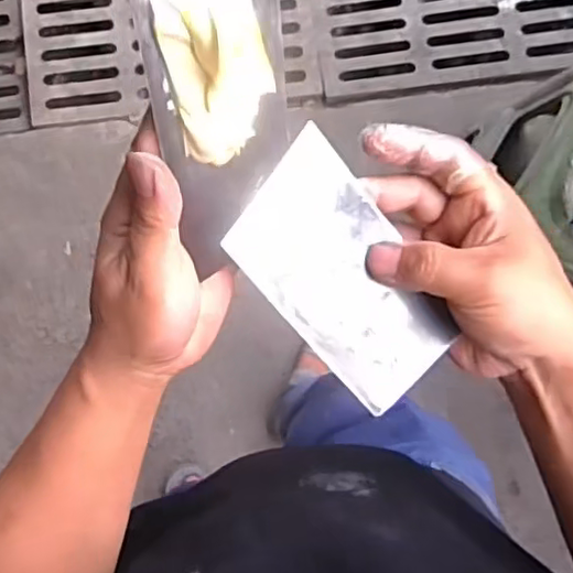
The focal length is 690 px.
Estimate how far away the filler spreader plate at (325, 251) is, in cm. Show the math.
Edges: (264, 181), (429, 370)
Actual span ~ 12.9 cm
Span in the image = sqrt((429 - 264)**2 + (370 - 181)**2) = 251 px
Depth = focal length * actual span / span in the image = 690 * 12.9 / 251 = 35.5 cm
